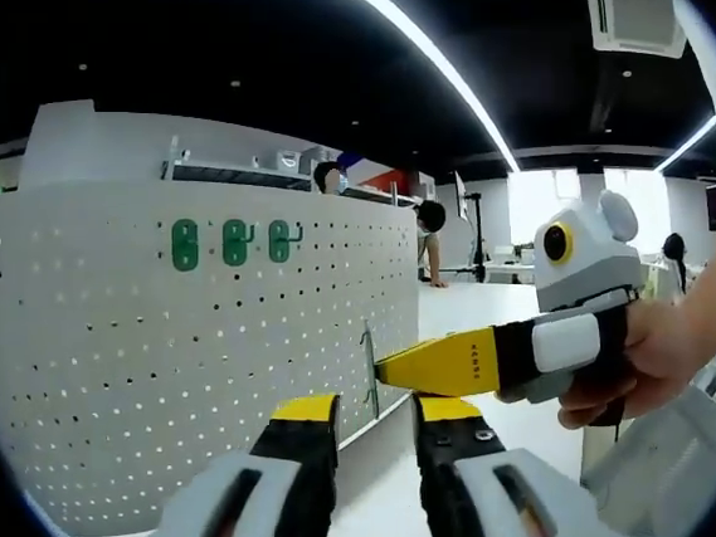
How far are the spot at 286,257 and the spot at 525,228 from each other?
1: 218.9 inches
2: 917.0 inches
3: 448.0 inches

1

closer to camera: the spot at 507,156 or the spot at 215,327?
1: the spot at 215,327
2: the spot at 507,156

1

Is the spot at 180,365 more remote from the camera than the spot at 286,257?
1: Yes
2: No

2

Any idea how far the spot at 215,327 is from the spot at 507,156?
1: 192.9 inches
2: 387.2 inches
3: 777.4 inches

1

Looking at this photo, what's the depth of the spot at 570,156?
1: 147.6 inches
2: 316.8 inches

1

how far away is the spot at 525,228 from the camera in this shot
1: 32.4 inches
2: 101.6 inches
3: 57.4 inches
4: 180.1 inches

4

Distance from the spot at 190,216 to the spot at 180,365?
1: 1.4 inches
2: 5.3 inches
3: 2.7 inches

2

How far away from the viewer does the spot at 190,216 sit?
1: 7.9 inches
2: 13.8 inches
3: 4.6 inches

1

